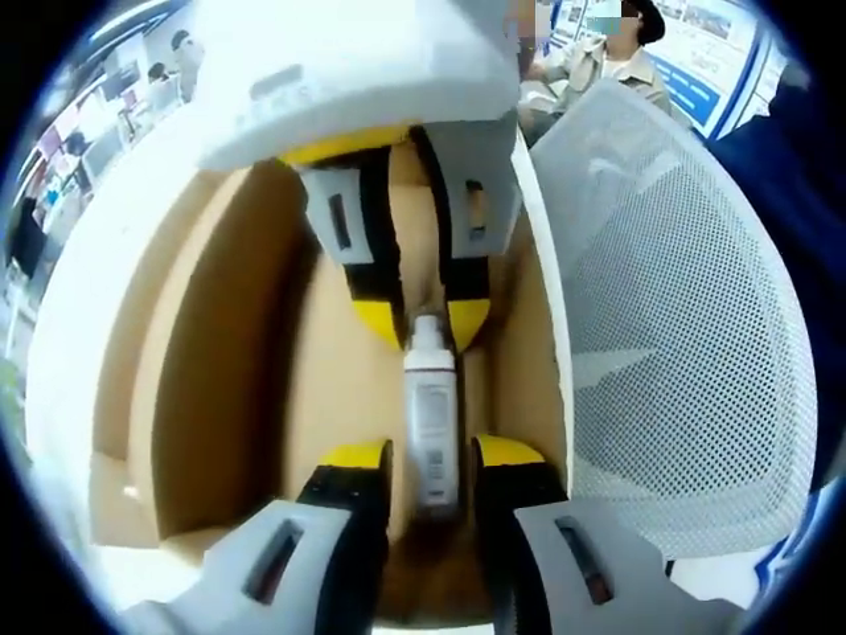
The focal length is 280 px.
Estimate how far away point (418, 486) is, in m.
0.119
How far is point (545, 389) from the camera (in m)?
0.095
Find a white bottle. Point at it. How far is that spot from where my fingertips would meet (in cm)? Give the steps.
Where the fingertips would meet: pixel (427, 423), depth: about 12.4 cm
White bottle: pixel (430, 363), depth: about 14.5 cm
Forward = object depth - fingertip depth = 14.5 - 12.4 = 2.1 cm
Right of the fingertips: about 0.1 cm
Down from the fingertips: about -2.5 cm
Distance = sqrt(forward^2 + right^2 + down^2) = sqrt(2.1^2 + 0.1^2 + (-2.5)^2) = 3.3 cm
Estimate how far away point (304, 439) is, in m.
0.146
